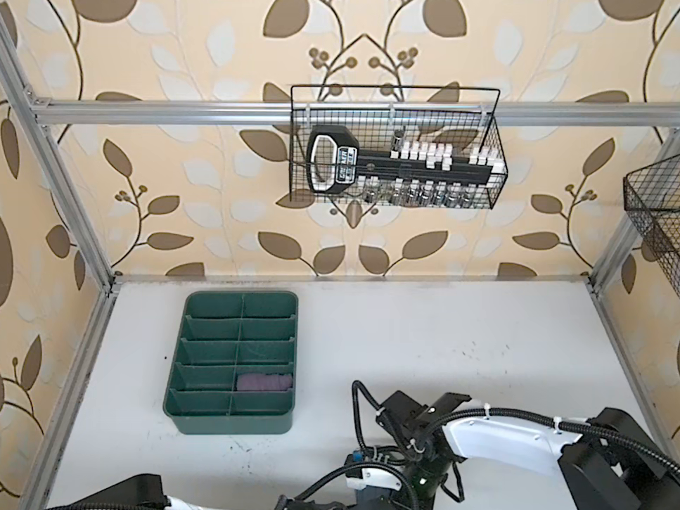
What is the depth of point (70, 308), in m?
1.08
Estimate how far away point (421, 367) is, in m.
1.08
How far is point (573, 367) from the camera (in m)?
1.07
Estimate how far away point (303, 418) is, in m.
1.00
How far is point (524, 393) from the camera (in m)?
1.02
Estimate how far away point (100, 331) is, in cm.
114.9
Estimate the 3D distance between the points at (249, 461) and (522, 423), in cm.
52.2
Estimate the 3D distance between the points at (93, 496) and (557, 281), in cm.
111.0
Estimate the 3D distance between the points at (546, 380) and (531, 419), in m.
0.54
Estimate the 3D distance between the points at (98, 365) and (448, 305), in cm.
78.8
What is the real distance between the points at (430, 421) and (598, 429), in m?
0.22
